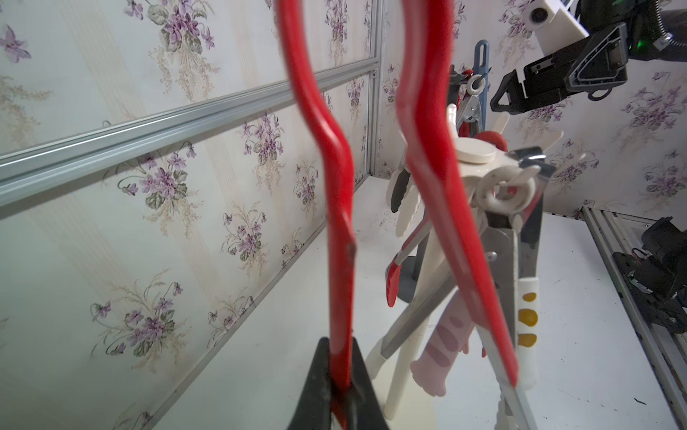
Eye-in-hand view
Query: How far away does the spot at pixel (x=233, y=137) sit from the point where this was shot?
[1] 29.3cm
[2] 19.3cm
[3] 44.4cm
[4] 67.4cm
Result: 3
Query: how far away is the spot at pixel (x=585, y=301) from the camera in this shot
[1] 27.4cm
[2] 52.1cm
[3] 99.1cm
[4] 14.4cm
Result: 2
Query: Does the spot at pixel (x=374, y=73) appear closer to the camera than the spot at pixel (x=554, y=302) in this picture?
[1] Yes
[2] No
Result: 2
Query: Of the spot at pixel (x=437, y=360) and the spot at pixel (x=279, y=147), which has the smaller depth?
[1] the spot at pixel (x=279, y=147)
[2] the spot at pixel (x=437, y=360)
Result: 2
